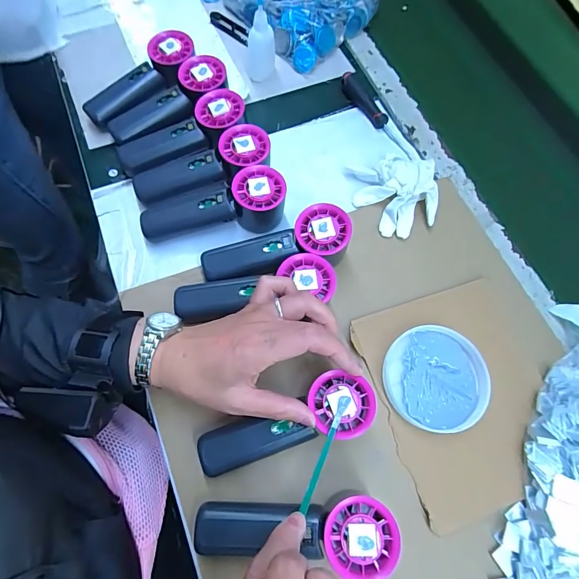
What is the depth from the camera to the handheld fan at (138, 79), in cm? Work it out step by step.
Opposite edges: (96, 126), (189, 35)
Actual span across the line of sight ≈ 16.3 cm
Span in the image = √((189 - 96)² + (126 - 35)²) = 130 px
Focal length ≈ 370 px
Distance from the camera = focal length · actual span / span in the image = 370 · 16.3 / 130 = 46.4 cm
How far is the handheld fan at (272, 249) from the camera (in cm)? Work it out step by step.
Opposite edges: (201, 255), (352, 232)
Actual span across the line of sight ≈ 16.1 cm
Span in the image = √((352 - 201)² + (255 - 232)²) = 153 px
Distance from the camera = focal length · actual span / span in the image = 370 · 16.1 / 153 = 38.9 cm
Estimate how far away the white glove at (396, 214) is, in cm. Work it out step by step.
Opposite edges: (352, 197), (438, 197)
Actual span across the line of sight ≈ 10.1 cm
Span in the image = 438 - 352 = 86 px
Distance from the camera = focal length · actual span / span in the image = 370 · 10.1 / 86 = 43.5 cm
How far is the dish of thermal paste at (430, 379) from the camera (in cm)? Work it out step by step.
Opposite edges: (382, 379), (491, 379)
Actual span across the line of sight ≈ 10.8 cm
Span in the image = 491 - 382 = 109 px
Distance from the camera = focal length · actual span / span in the image = 370 · 10.8 / 109 = 36.7 cm
